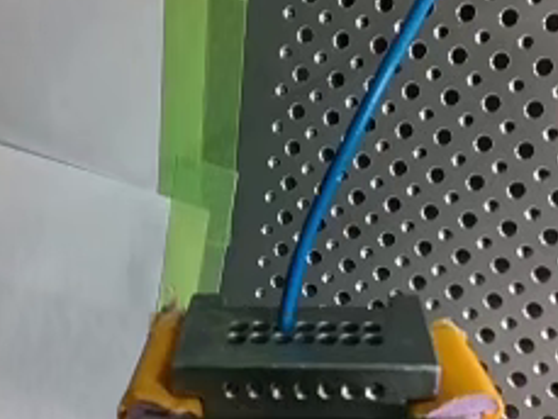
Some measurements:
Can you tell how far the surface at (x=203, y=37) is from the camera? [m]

approximately 0.410 m

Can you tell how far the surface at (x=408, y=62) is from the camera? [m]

approximately 0.370 m

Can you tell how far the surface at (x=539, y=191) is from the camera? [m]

approximately 0.360 m

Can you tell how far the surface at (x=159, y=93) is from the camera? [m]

approximately 0.429 m

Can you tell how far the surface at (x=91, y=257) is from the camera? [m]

approximately 0.482 m

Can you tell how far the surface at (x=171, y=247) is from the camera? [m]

approximately 0.451 m

